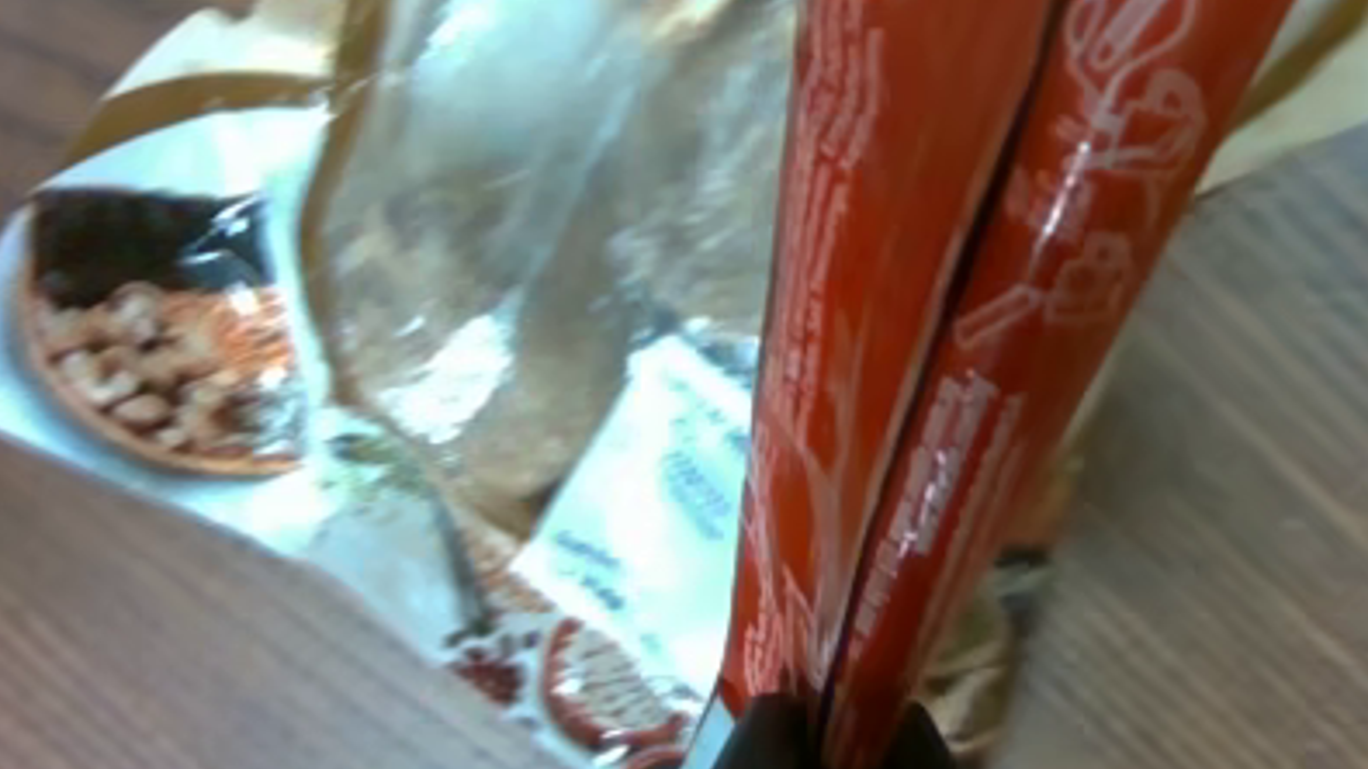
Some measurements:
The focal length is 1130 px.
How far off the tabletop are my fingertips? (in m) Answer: about 0.064 metres
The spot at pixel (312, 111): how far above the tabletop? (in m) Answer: about 0.020 metres
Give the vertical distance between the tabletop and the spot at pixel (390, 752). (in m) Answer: about 0.000 metres
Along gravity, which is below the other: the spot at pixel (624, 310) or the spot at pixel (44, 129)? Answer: the spot at pixel (44, 129)
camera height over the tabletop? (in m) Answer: about 0.145 metres
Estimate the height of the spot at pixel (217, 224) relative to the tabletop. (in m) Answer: about 0.023 metres
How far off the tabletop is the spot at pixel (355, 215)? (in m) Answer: about 0.021 metres
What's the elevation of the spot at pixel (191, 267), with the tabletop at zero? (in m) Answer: about 0.023 metres
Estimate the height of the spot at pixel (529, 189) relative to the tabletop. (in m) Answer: about 0.020 metres
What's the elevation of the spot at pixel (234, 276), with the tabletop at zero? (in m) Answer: about 0.022 metres
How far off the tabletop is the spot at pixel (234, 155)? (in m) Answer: about 0.022 metres
